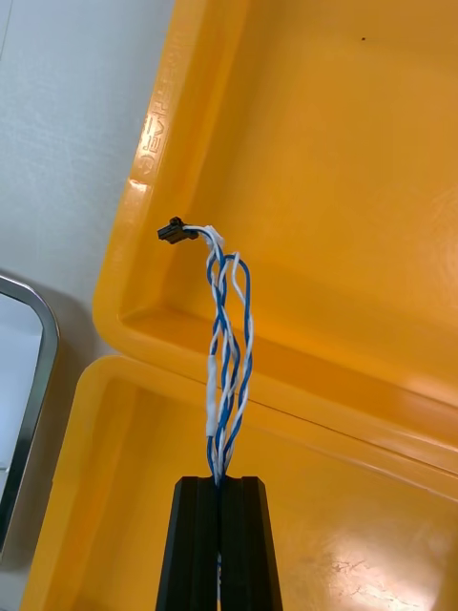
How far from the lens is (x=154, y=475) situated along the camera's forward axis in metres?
0.292

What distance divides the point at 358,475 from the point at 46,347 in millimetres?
239

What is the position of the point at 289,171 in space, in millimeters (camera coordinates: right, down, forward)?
(45, -88, 248)

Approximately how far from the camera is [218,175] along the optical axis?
0.836 feet

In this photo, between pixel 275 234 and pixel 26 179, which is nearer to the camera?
pixel 275 234

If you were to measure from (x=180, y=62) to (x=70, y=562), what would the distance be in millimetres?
335

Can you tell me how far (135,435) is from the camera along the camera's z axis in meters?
0.290

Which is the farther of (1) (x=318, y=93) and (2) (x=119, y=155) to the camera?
(2) (x=119, y=155)

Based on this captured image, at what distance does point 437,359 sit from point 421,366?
11mm

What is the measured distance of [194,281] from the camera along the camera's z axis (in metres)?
0.268

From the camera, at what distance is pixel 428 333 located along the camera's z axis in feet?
0.819

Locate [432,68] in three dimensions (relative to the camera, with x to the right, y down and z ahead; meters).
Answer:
(0.130, -0.145, 0.227)

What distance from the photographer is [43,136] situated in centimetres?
27.0

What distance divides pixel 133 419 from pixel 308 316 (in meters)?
0.153

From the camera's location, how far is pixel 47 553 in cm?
23.8

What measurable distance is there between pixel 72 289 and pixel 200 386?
138mm

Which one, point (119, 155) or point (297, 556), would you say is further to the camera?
point (297, 556)

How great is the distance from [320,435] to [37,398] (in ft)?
0.634

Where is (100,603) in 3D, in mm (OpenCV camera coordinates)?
(-102, 254, 316)

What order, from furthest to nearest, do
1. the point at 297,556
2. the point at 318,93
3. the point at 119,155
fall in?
the point at 297,556 > the point at 119,155 > the point at 318,93

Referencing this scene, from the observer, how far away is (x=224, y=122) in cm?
24.9

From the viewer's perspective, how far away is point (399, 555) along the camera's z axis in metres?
0.274

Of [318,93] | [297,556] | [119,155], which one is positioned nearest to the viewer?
[318,93]
